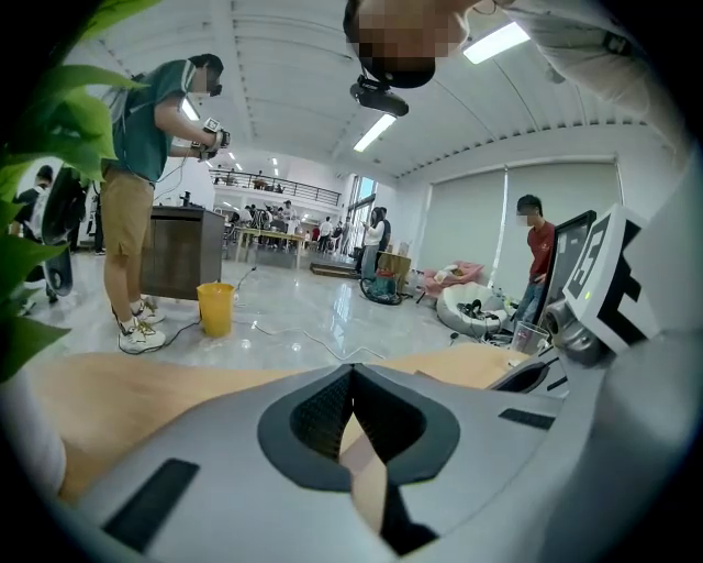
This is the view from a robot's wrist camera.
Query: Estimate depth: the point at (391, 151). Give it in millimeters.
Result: 2891 millimeters.
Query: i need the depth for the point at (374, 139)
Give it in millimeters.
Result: 2190 millimeters.
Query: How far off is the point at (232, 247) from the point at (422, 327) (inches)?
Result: 159.8 inches.
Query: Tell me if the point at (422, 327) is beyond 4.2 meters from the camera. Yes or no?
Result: No.
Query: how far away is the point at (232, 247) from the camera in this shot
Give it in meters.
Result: 3.306 meters.
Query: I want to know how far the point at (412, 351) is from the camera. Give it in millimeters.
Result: 1177 millimeters.
